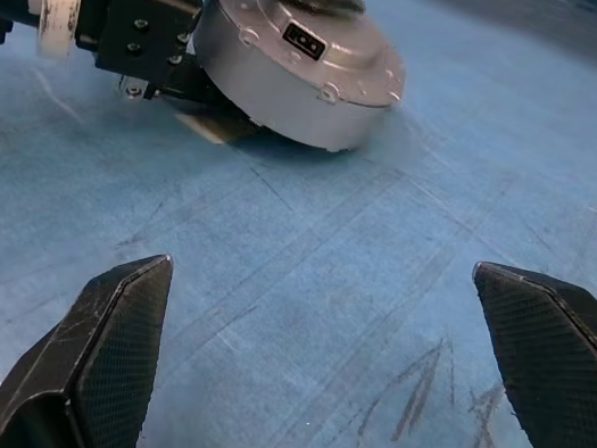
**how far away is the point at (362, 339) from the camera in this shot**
143 mm

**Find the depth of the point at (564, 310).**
77 mm

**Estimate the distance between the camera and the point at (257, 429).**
117 mm

